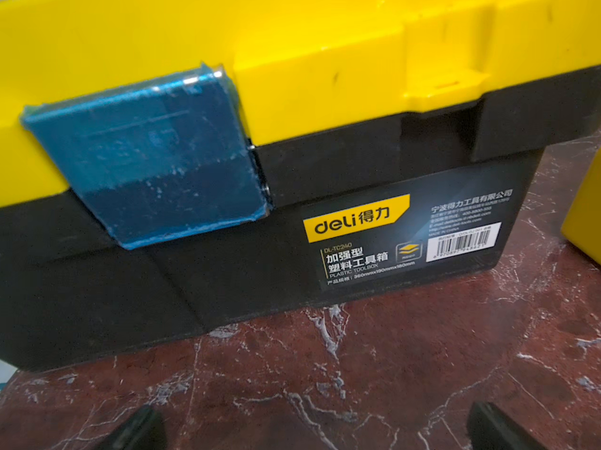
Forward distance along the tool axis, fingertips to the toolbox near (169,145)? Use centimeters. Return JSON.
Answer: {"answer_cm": 4.7}
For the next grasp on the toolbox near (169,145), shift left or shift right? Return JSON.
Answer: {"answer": "left"}
